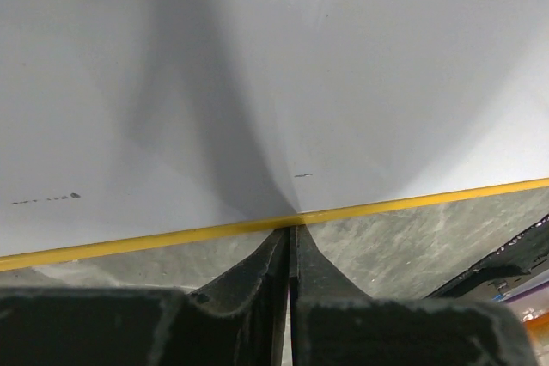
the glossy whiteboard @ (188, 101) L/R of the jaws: left
